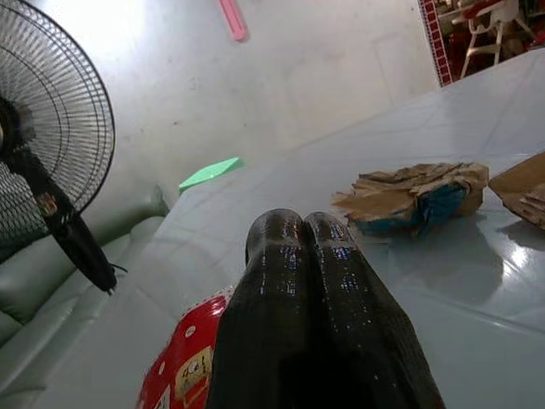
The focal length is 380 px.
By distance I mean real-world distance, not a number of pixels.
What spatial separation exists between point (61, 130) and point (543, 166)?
0.690 metres

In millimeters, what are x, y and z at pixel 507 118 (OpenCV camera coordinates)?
(297, -109, 471)

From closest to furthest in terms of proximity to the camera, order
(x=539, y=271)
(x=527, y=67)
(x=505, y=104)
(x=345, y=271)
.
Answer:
(x=345, y=271) < (x=539, y=271) < (x=505, y=104) < (x=527, y=67)

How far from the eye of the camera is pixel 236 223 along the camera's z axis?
52.4cm

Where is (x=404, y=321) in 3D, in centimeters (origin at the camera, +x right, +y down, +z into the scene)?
(2.3, 2.0, 6.5)

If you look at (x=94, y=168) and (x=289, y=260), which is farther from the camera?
(x=94, y=168)

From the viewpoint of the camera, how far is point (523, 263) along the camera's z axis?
0.771ft

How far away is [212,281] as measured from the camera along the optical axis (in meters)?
0.393

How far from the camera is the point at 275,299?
62 millimetres

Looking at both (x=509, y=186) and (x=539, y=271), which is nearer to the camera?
(x=539, y=271)

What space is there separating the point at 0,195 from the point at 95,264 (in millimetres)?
217

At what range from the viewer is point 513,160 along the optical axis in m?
0.359

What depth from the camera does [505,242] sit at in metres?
0.260

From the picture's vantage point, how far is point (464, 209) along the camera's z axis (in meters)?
0.305

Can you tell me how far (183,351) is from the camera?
0.188 meters

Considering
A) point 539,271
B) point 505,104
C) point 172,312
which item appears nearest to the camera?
point 539,271

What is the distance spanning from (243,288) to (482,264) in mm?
233

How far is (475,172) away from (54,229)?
0.711m

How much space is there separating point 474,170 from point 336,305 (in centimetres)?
26.7

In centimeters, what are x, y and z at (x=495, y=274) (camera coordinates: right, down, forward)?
(14.0, 4.4, 23.6)

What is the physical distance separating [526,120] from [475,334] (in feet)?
1.142

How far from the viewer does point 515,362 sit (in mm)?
179

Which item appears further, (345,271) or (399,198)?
(399,198)
